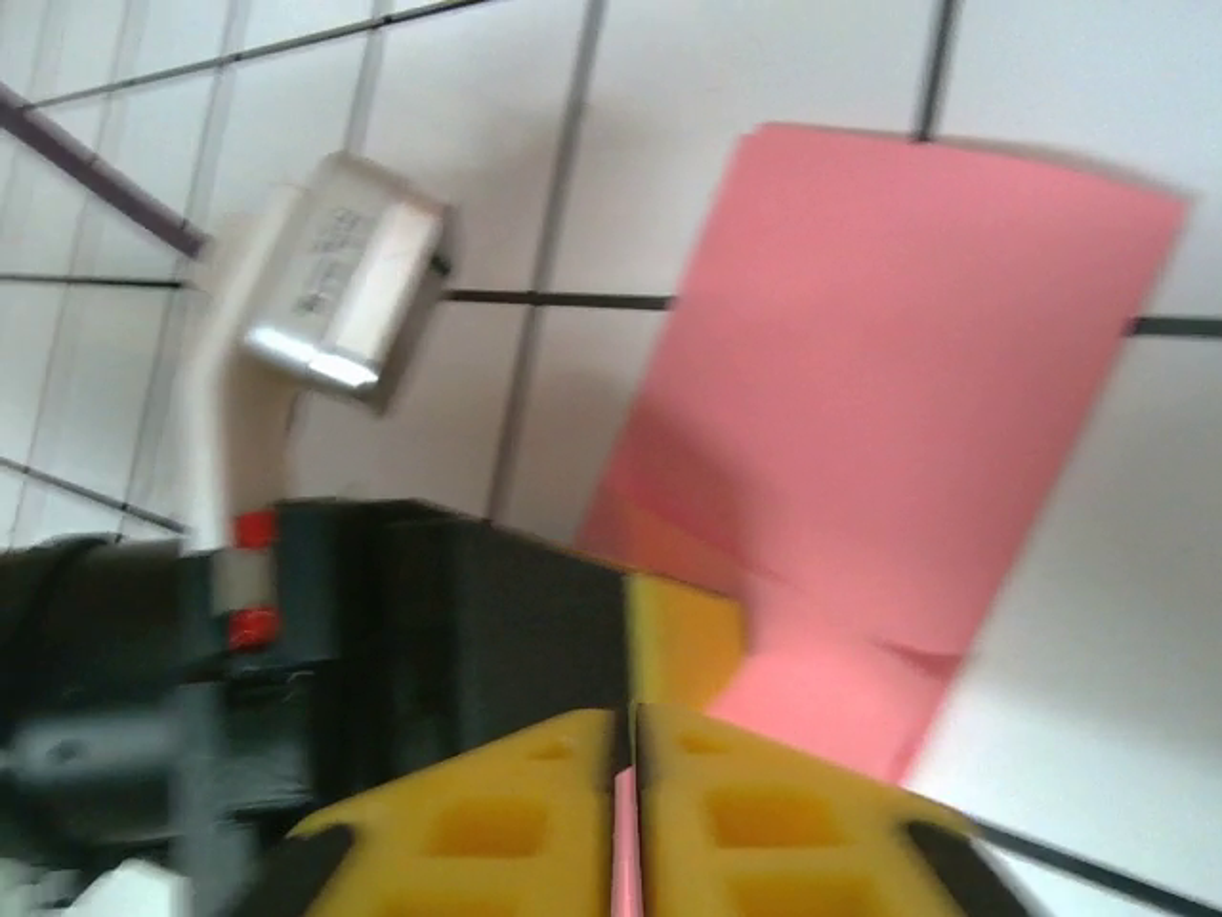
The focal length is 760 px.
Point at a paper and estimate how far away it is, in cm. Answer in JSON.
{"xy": [892, 339], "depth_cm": 16.4}
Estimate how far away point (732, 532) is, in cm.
17.8
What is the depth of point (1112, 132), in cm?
14.6
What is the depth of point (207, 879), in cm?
10.2
